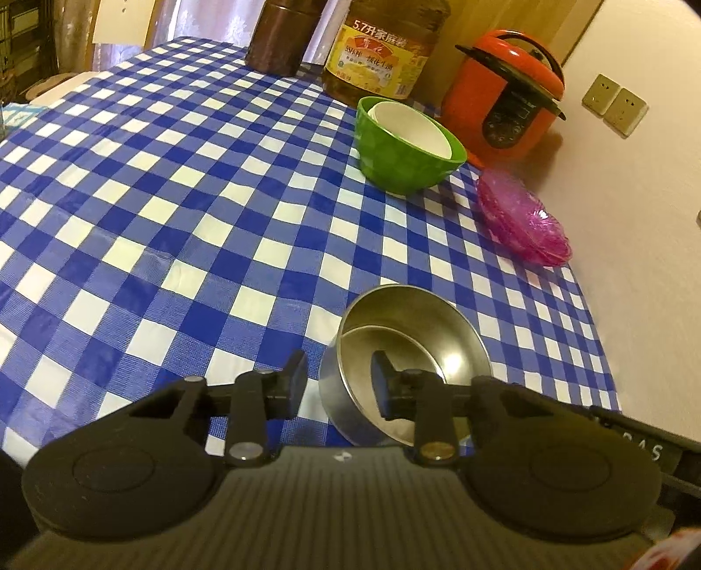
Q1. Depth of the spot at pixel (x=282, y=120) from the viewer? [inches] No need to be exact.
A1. 16 inches

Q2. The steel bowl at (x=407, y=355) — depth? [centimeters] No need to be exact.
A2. 22 centimeters

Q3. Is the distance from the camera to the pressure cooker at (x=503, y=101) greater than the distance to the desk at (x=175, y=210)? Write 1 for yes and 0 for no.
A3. 1

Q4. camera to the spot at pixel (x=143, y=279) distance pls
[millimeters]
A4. 204 millimeters

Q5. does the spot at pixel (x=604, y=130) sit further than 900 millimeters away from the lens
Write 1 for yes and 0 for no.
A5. 0

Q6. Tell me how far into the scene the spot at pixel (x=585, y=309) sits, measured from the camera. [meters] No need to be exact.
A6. 0.41 meters

